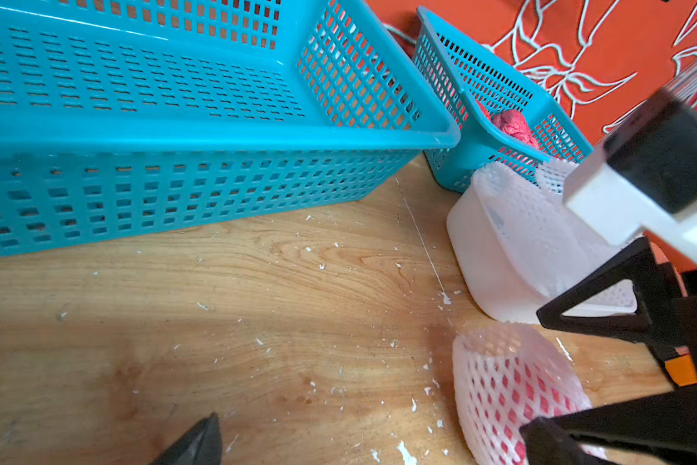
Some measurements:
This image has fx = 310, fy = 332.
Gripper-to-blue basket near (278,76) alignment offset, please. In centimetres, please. left: 11.1 cm and up: 10.5 cm
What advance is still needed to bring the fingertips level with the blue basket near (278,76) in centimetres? 33.7 cm
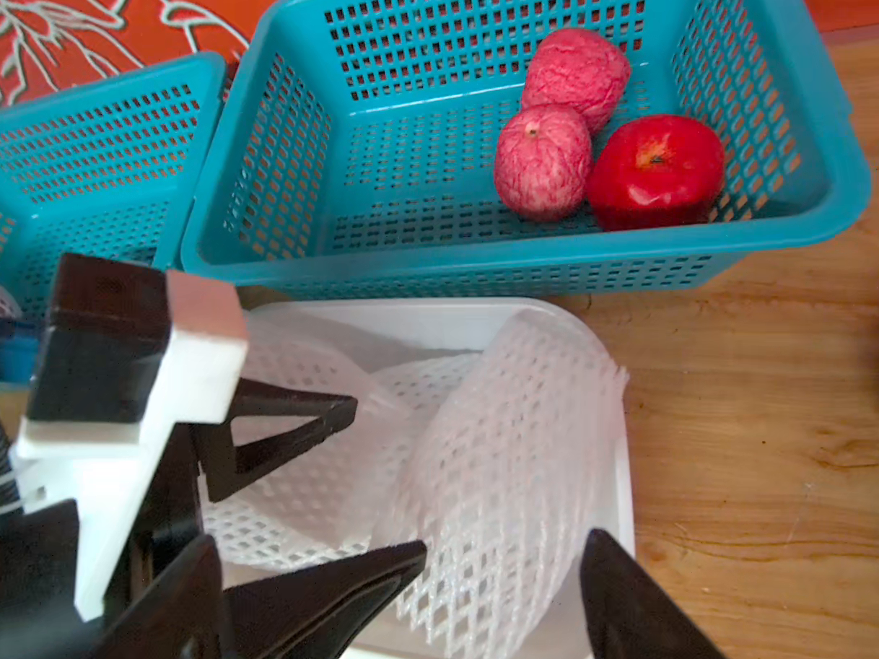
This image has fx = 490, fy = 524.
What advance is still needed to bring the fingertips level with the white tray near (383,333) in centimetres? 19.4 cm
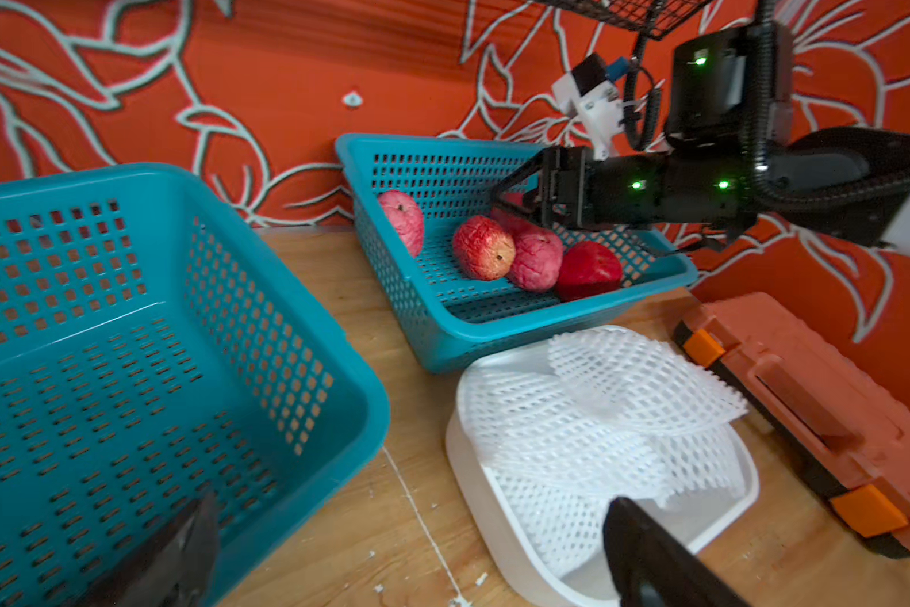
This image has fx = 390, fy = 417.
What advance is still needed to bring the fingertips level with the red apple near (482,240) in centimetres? 35.1 cm
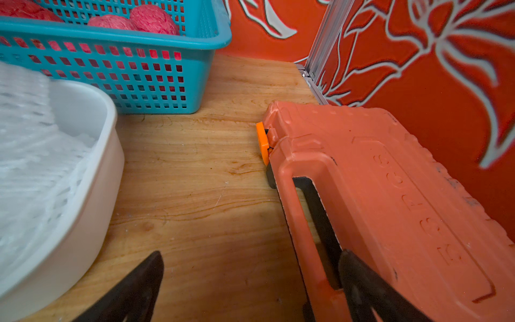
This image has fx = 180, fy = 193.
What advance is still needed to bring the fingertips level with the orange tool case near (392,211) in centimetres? 5.3 cm
